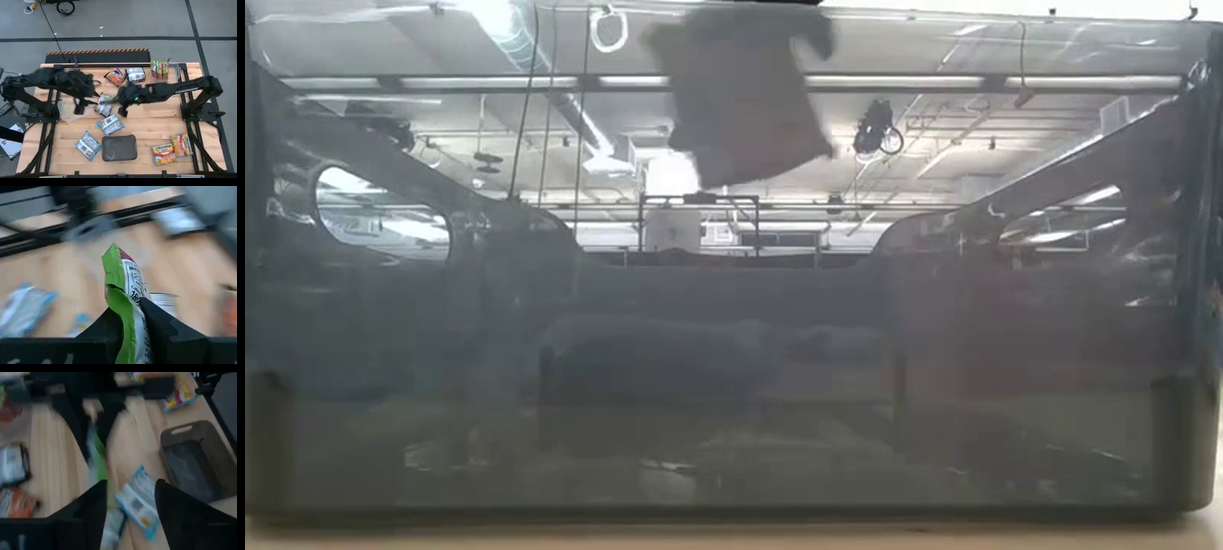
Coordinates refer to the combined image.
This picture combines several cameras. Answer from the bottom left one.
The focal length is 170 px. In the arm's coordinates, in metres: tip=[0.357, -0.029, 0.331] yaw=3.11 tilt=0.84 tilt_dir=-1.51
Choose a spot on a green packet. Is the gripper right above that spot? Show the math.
Green packet: pixel (97, 458)
Where the gripper would land: (137, 531)
Error right in the image ~ -0.039 m
Error up in the image ~ 0.051 m
Image right, in the arm's axes = (cos(yaw), sin(yaw)) = (cos(3.11), sin(3.11)) = (-1.000, 0.032)
Image up, in the arm's axes = (-sin(yaw), cos(yaw)) = (-0.032, -1.000)
Move = error right * image right + error up * image up = -0.039 * (-1.000, 0.032) + 0.051 * (-0.032, -1.000) = (0.037, -0.052) m
Target = tip + move = (0.357, -0.029) + (0.037, -0.052) = (0.394, -0.081) m
Distance to move = sqrt(0.037**2 + (-0.052)**2) = 0.064 m
Lined up (within 0.02 m)? 0.064 >= 0.02, so no
